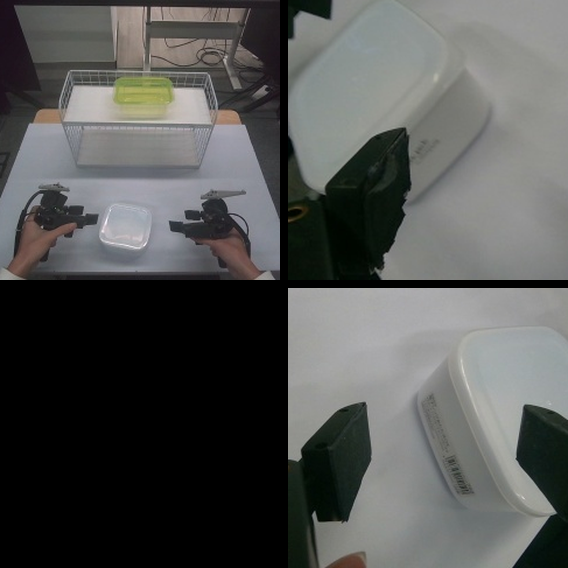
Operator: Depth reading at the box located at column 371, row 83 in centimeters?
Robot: 18.4cm
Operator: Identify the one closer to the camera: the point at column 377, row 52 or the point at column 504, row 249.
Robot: the point at column 504, row 249
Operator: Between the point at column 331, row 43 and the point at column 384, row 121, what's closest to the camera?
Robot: the point at column 384, row 121
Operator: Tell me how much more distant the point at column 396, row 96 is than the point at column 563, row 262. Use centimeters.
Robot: 2.5cm
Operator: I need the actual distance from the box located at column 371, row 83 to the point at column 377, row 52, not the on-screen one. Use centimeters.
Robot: 2.3cm
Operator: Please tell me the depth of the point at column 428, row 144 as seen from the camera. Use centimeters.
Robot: 18.0cm
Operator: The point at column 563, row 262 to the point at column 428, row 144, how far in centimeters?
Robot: 9.7cm
